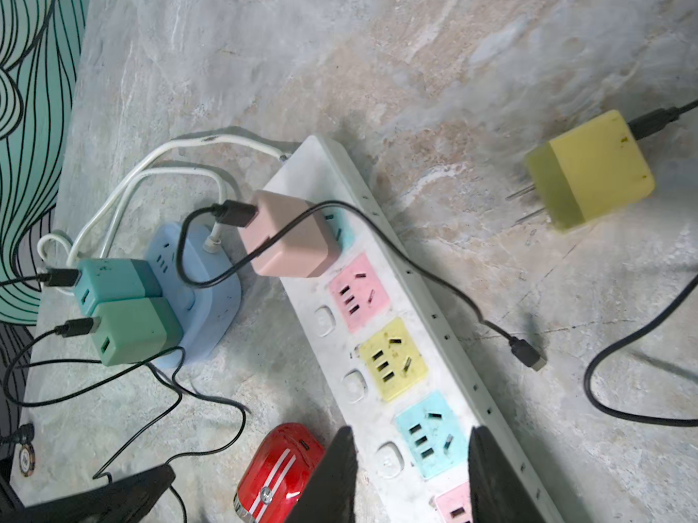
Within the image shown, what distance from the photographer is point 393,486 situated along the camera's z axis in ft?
0.628

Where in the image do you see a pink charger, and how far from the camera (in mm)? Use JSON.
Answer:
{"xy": [287, 241], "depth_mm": 187}

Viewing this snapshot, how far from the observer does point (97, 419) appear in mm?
438

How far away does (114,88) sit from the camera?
0.447 metres

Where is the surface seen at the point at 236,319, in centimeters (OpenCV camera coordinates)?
(-8.8, 4.3, 30.4)

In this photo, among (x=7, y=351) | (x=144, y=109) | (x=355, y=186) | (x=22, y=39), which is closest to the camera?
(x=355, y=186)

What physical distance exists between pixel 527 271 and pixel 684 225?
0.244ft

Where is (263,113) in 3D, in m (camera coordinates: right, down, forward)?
(-0.068, -0.117, 0.303)

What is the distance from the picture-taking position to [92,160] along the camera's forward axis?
468 mm

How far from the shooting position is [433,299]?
0.684 feet

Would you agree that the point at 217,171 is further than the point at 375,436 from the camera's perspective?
Yes

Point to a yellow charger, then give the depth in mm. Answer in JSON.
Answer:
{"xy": [590, 170], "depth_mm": 142}

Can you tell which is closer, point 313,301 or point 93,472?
point 313,301

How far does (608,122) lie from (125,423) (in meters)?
0.482

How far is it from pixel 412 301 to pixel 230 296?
0.171m

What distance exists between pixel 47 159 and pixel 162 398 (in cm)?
38.3

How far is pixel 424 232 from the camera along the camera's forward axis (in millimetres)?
217

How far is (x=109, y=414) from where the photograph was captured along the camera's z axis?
0.424 m

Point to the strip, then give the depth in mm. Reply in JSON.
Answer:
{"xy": [313, 167], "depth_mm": 231}

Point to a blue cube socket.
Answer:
[194, 271]

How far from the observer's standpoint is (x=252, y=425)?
11.52 inches
